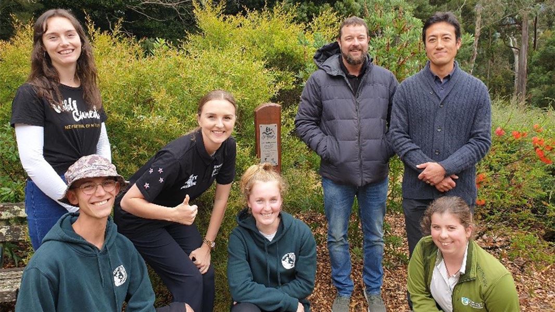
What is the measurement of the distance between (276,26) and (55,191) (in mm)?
4753

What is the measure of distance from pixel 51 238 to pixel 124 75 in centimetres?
194

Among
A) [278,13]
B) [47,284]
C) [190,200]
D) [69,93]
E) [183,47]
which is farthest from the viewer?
[278,13]

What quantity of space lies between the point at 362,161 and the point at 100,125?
178 centimetres

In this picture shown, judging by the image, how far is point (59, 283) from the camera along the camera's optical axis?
2018 mm

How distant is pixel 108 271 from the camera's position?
2209mm

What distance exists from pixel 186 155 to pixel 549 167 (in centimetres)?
445

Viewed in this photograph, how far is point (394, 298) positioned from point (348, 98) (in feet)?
6.41

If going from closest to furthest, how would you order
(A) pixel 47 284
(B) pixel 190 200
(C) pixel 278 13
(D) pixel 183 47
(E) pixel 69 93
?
1. (A) pixel 47 284
2. (E) pixel 69 93
3. (B) pixel 190 200
4. (D) pixel 183 47
5. (C) pixel 278 13

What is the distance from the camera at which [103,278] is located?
218 centimetres

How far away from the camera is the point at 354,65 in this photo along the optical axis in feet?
11.2

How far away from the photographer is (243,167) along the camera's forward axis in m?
3.66

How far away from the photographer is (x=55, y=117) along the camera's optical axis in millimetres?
2486

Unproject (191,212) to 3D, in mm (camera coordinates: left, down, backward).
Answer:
(495, 330, -2678)

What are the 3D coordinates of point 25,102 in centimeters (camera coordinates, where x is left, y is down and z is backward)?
(132, -28, -243)

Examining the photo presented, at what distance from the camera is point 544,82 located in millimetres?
24594

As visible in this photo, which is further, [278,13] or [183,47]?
[278,13]

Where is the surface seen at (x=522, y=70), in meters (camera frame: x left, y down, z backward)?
(-14.17, -4.92, -26.80)

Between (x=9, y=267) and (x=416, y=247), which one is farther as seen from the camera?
(x=9, y=267)

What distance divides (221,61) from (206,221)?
139 centimetres

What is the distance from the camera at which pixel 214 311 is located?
3.60m

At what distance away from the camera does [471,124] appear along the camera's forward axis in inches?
116

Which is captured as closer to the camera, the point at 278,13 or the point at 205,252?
the point at 205,252
